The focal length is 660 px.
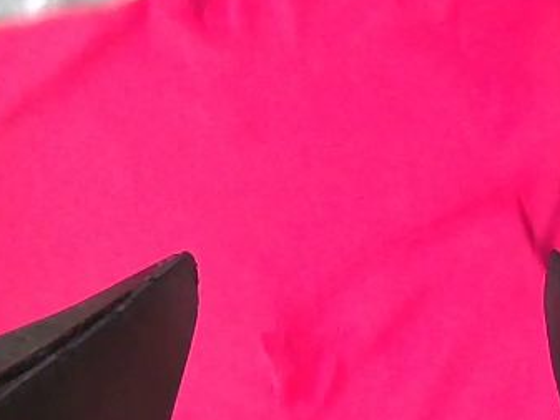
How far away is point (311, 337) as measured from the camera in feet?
1.098

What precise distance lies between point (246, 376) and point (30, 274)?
0.462 feet

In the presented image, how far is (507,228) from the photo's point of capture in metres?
0.276

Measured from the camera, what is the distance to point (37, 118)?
0.371 meters

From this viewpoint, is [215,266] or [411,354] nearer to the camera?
[411,354]

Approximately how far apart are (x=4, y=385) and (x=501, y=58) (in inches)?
8.92

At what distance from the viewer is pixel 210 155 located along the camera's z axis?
33.2 centimetres

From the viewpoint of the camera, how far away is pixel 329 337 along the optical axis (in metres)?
0.331

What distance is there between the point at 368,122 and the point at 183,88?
3.76 inches

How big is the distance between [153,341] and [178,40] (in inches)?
8.75

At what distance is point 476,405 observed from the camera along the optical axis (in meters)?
0.305

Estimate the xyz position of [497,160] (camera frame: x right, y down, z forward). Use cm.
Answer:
(9.3, -2.1, 26.9)

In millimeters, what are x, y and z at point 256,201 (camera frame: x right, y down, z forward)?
(-11, -4, 329)

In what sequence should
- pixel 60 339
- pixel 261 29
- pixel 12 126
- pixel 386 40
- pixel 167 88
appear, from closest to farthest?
pixel 60 339 < pixel 386 40 < pixel 261 29 < pixel 167 88 < pixel 12 126

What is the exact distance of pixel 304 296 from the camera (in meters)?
0.331

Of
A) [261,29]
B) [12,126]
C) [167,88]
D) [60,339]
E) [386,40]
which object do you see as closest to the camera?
[60,339]

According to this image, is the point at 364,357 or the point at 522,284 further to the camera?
the point at 364,357

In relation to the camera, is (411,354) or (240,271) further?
(240,271)

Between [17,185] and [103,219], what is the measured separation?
5.7 centimetres

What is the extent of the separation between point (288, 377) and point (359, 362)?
0.040 m

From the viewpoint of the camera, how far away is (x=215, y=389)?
37.1 centimetres

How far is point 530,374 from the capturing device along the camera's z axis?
286 mm

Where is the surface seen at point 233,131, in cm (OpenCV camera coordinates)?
(-2.2, -3.8, 32.4)
